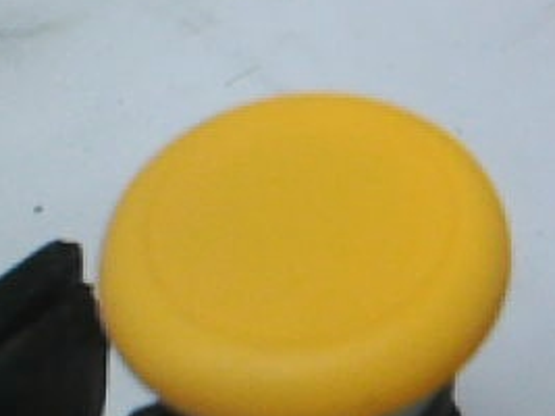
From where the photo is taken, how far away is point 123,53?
0.24m

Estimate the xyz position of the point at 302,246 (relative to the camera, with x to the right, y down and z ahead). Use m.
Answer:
(0.002, 0.003, 0.093)

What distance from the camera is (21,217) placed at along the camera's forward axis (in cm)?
20.3

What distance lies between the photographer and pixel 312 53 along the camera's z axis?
231mm

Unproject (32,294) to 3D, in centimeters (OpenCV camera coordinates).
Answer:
(-2.3, 0.8, 10.1)

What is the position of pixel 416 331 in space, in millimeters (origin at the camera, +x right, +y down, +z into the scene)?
(12, 10, 87)

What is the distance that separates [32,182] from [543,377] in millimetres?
106

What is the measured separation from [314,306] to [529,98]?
0.14 metres

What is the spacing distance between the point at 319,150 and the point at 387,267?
0.02 metres

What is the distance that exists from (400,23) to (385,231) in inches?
5.96

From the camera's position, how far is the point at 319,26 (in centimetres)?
23.8

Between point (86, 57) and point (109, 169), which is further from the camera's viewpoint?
point (86, 57)

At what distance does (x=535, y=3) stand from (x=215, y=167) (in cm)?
15.9

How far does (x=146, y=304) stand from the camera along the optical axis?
9.1 cm

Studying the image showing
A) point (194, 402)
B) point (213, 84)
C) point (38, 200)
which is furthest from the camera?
point (213, 84)

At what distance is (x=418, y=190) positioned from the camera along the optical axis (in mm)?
95

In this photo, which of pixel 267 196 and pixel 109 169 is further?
pixel 109 169

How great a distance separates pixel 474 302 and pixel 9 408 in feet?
0.14

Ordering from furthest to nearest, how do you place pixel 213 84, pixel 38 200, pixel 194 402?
pixel 213 84 → pixel 38 200 → pixel 194 402

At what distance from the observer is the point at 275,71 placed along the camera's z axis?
228mm

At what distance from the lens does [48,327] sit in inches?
3.96

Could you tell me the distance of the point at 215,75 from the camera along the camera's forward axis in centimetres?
22.8
